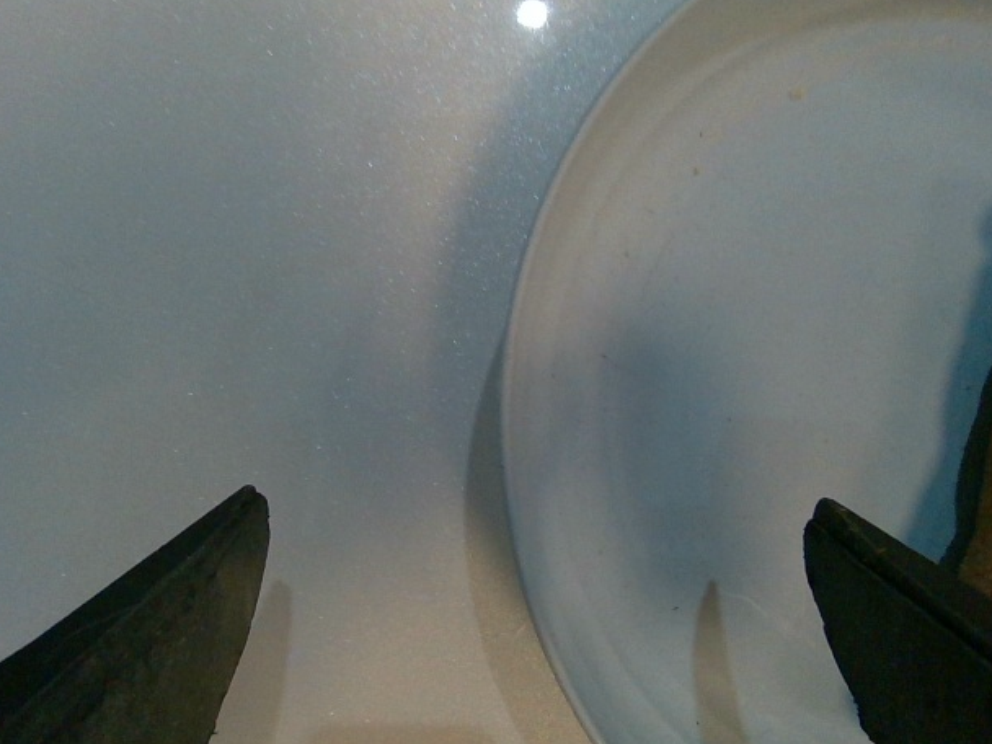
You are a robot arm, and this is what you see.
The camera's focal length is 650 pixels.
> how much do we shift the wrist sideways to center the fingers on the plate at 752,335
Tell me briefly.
To be in line with the plate at 752,335, the fingertips should slide 5 centimeters right.
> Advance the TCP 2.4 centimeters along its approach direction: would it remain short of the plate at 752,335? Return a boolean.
true
